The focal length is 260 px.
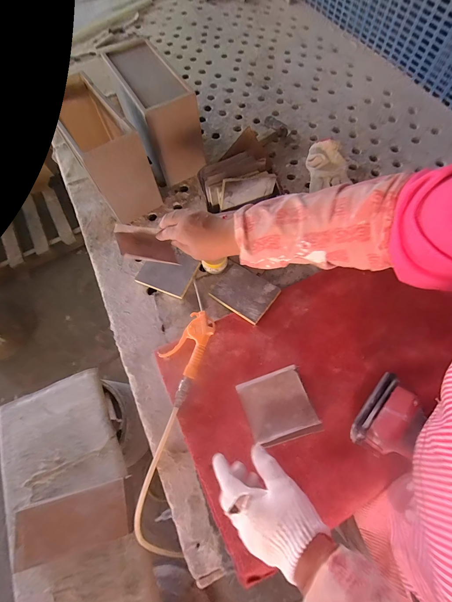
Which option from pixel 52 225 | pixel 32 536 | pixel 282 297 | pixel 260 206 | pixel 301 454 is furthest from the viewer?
pixel 52 225

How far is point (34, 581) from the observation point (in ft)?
2.157

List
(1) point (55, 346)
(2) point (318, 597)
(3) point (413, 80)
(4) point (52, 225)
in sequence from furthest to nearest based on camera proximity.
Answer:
1. (4) point (52, 225)
2. (1) point (55, 346)
3. (3) point (413, 80)
4. (2) point (318, 597)

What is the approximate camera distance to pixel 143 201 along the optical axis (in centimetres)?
64.6

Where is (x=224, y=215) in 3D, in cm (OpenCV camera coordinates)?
(-0.4, -18.9, 57.7)

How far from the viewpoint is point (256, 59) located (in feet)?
3.046

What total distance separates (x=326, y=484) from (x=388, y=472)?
10.4 cm

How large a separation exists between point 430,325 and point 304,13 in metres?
1.288

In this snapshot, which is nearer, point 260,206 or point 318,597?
point 318,597

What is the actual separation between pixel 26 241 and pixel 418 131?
70.64 inches

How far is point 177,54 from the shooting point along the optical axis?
0.982 metres

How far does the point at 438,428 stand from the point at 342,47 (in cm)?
123.8

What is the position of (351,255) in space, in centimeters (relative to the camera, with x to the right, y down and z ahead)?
(16.9, -6.1, 35.2)

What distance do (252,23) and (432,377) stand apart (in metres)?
1.347

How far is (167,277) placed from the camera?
0.593 metres

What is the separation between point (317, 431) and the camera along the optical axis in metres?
0.458

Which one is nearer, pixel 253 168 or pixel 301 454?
pixel 301 454

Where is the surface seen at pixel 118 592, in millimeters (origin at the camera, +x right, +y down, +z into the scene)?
(-267, 721, 647)

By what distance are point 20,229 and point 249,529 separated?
1.748m

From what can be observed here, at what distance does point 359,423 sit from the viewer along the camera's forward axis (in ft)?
1.302

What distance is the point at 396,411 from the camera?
0.384 meters

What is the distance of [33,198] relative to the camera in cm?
149.7

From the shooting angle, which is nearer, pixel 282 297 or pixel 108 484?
pixel 282 297
